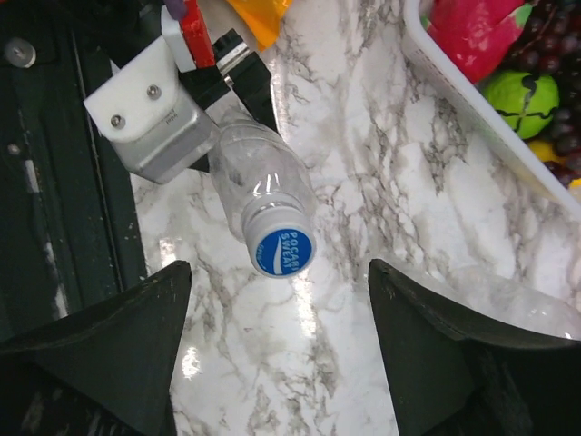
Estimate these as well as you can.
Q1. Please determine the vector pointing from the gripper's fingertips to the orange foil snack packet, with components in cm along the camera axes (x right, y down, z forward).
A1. (-2.6, -22.3, 20.1)

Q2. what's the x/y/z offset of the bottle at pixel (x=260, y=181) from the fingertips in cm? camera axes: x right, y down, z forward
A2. (-1.0, -3.9, 2.7)

